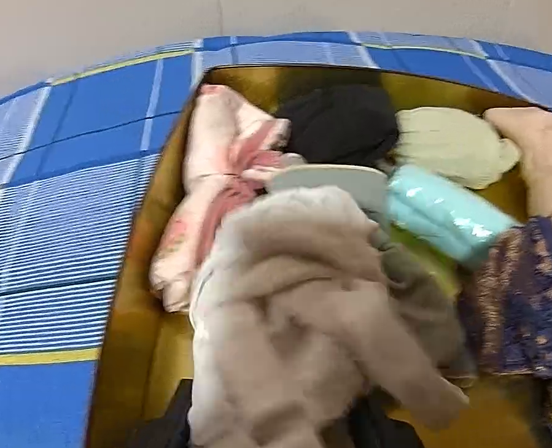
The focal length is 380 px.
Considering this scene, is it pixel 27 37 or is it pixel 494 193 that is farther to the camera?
pixel 27 37

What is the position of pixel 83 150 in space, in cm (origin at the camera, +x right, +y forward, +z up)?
(-16.9, 30.3, 7.1)

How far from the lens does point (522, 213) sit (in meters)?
0.22

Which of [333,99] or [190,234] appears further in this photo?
[333,99]

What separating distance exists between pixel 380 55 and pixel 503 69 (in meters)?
0.17

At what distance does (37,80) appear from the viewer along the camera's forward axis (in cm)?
37.5

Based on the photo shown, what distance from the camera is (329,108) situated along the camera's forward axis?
0.25 metres

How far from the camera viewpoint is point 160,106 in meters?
0.34

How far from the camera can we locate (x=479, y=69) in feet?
1.25

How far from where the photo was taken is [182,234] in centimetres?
18.4

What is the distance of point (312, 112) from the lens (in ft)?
0.84

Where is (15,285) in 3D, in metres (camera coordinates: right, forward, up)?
(-0.177, 0.211, -0.034)

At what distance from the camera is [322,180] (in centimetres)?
19.4

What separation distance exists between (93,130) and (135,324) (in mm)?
233

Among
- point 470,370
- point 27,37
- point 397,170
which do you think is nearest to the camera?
point 470,370

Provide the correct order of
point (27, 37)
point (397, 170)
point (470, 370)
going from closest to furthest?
point (470, 370) < point (397, 170) < point (27, 37)

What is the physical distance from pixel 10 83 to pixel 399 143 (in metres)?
0.44

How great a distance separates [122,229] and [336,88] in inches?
7.11

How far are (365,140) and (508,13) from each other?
0.39 m

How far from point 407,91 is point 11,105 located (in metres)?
0.44

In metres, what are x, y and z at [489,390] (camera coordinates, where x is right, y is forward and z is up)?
(0.110, 0.158, -0.080)

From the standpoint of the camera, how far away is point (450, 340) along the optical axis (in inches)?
5.73

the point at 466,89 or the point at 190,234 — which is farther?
the point at 466,89
